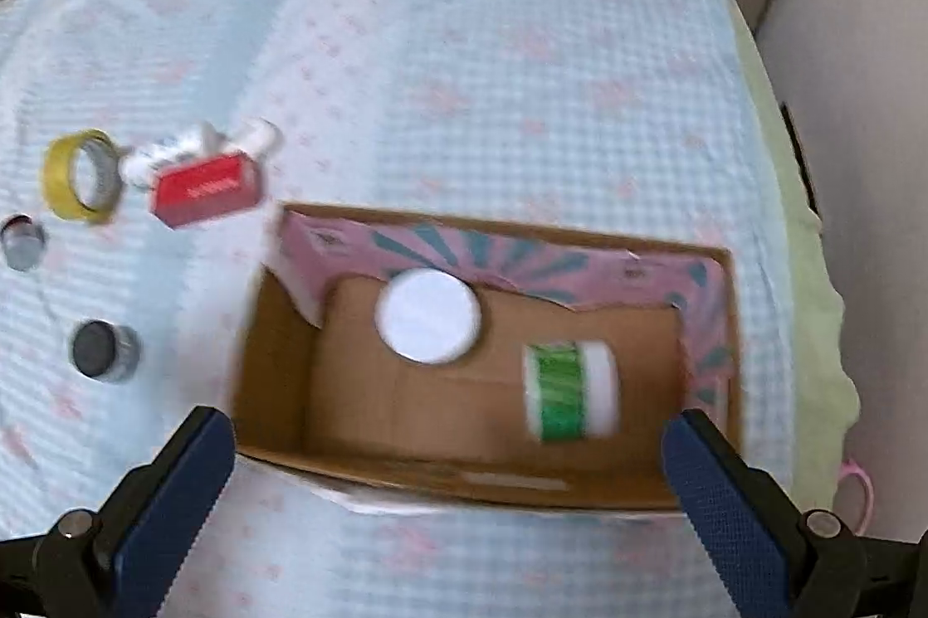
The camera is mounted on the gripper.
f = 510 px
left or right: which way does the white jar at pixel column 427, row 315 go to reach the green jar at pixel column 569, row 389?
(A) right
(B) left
A
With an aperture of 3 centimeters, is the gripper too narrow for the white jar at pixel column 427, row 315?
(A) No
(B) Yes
B
